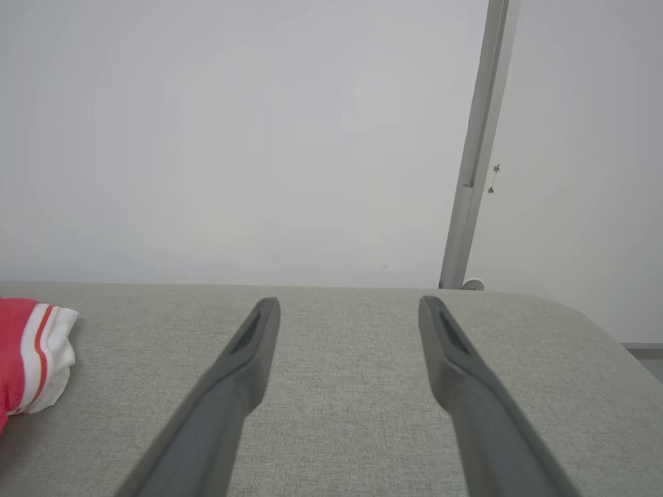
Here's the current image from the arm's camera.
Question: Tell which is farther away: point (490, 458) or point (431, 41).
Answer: Point (431, 41).

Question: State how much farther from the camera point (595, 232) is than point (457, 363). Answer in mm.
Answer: 536mm.

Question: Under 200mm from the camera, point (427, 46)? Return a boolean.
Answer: False

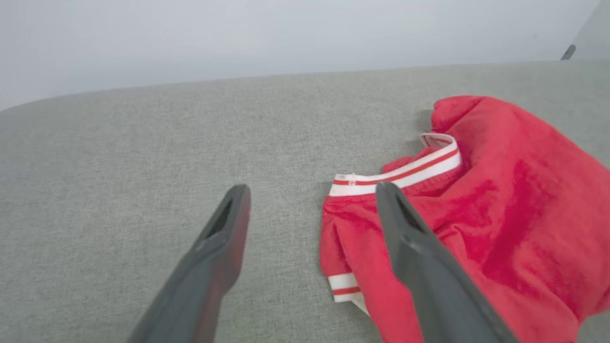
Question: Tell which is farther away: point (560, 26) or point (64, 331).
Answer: Point (560, 26).

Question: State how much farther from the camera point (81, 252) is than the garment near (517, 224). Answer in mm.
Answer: 44mm.

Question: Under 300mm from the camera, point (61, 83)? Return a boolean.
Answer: False

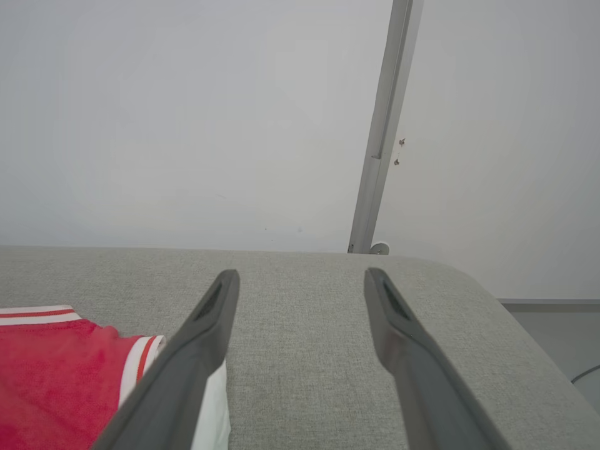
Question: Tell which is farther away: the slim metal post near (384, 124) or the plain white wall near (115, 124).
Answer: The slim metal post.

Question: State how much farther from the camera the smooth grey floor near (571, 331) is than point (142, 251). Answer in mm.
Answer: 435mm.

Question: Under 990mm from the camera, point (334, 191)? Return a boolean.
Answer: True

